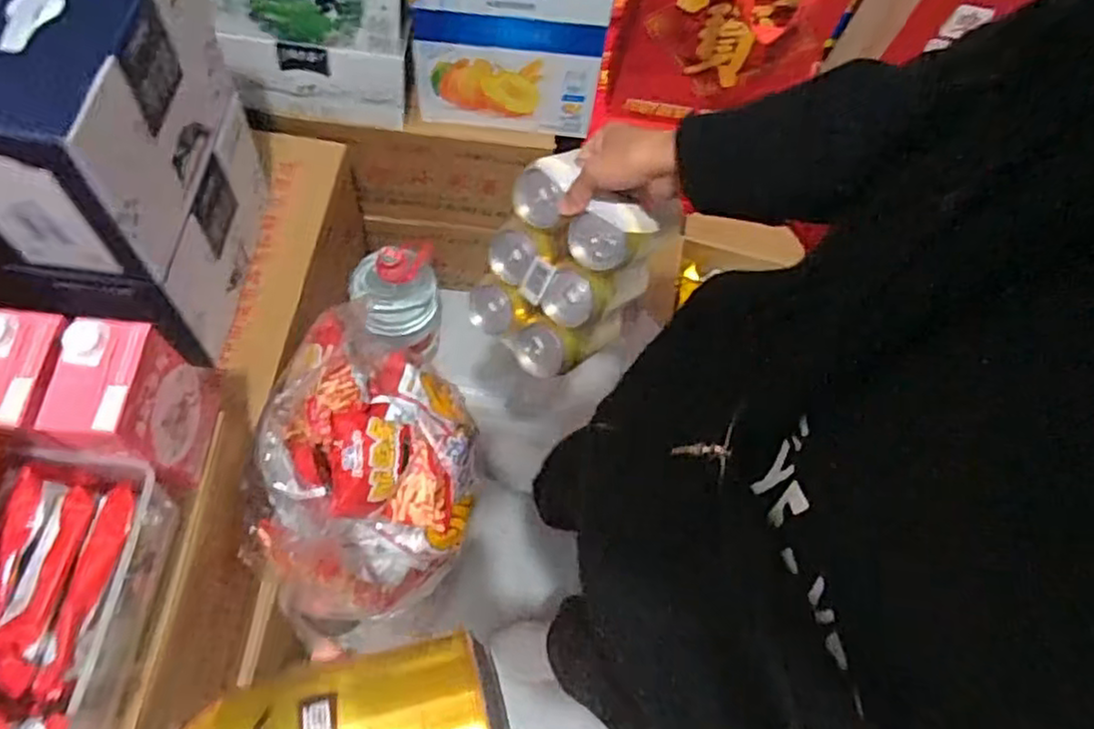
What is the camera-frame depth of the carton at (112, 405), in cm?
60.6
